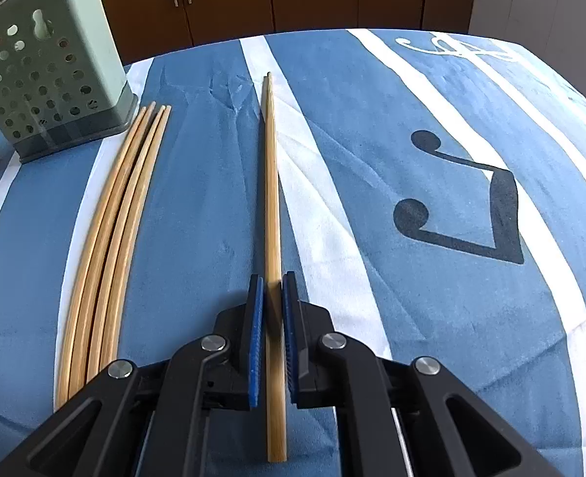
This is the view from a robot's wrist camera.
* **viewer distance to the spot at pixel (277, 125):** 0.198 m
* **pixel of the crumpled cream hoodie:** crumpled cream hoodie not found
* **Euclidean the spot at pixel (445, 238)–the spot at pixel (36, 350):** 0.228 m
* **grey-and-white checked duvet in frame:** no
